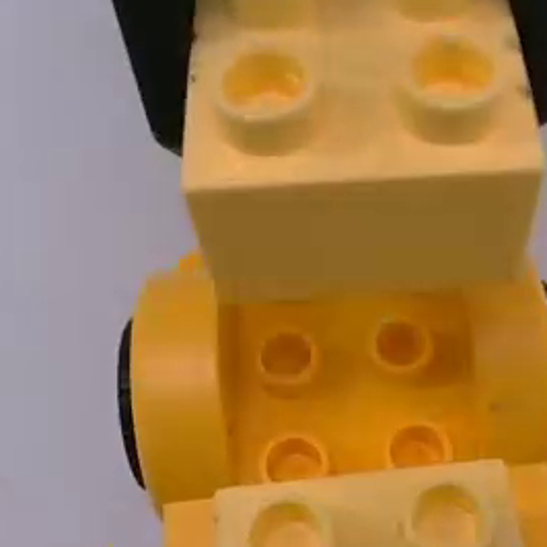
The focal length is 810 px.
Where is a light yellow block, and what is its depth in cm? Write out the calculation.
Position in the image: (365, 157)
Edges: (189, 121), (532, 105)
Apparent size = √((532 - 189)² + (121 - 105)²) = 343 px
Actual size ≈ 3.0 cm
Distance from the camera = focal length · actual size / apparent size = 810 · 3.0 / 343 = 7.1 cm
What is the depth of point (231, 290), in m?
0.079
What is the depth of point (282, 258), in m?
0.076
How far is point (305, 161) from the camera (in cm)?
6.9
